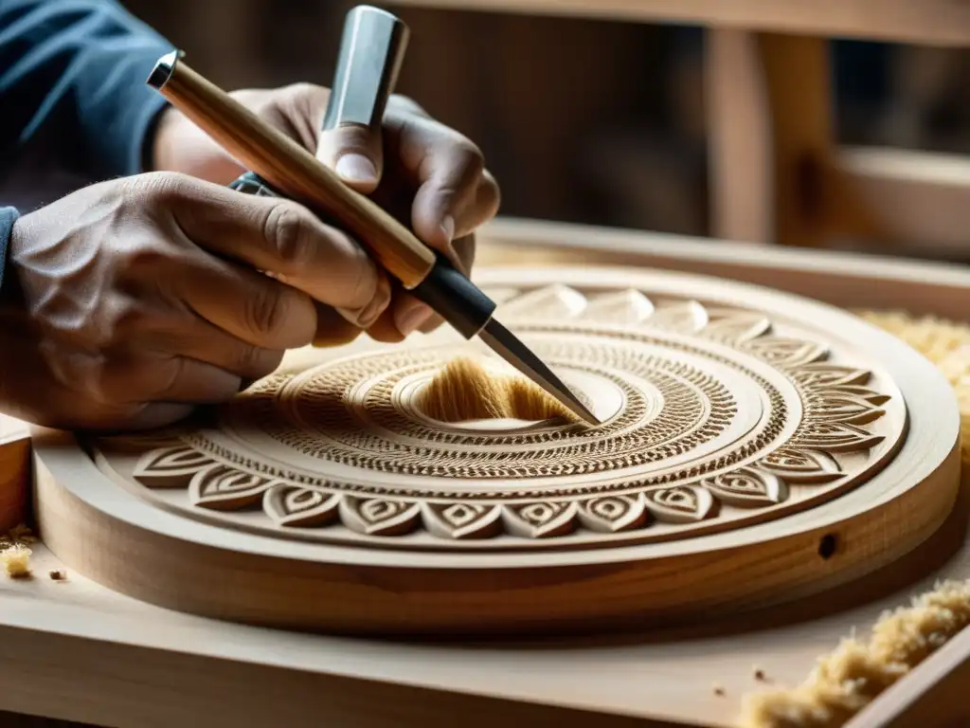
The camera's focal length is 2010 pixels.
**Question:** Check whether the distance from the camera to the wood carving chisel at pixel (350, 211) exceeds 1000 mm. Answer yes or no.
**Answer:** no

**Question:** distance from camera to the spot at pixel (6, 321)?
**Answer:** 668 mm

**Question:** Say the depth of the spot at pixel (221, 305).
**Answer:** 658 mm

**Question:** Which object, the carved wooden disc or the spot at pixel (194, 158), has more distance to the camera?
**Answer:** the spot at pixel (194, 158)

